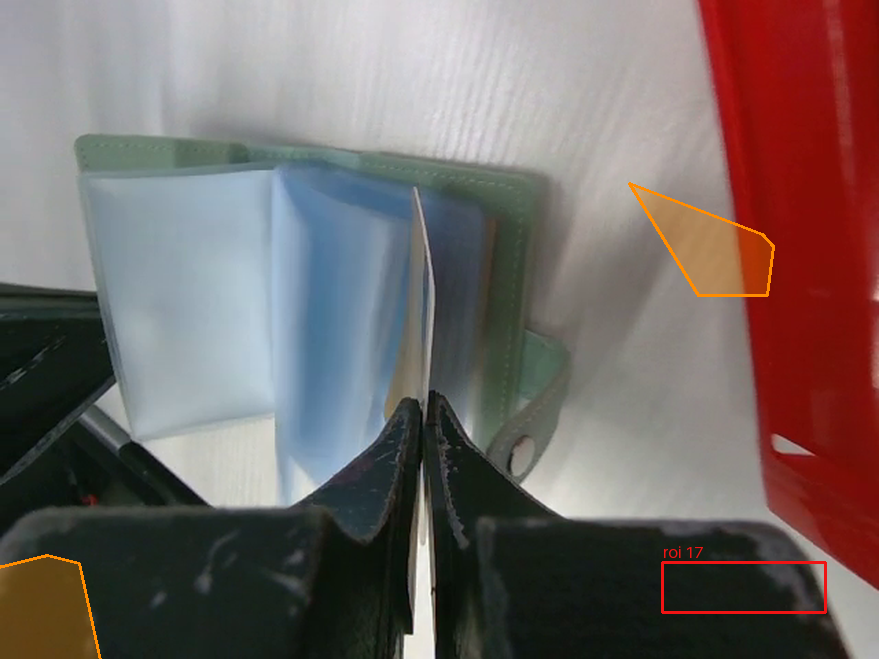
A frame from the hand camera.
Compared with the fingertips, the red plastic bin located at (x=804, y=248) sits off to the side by 6.1cm right.
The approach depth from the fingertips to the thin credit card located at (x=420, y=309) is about 1.8cm.
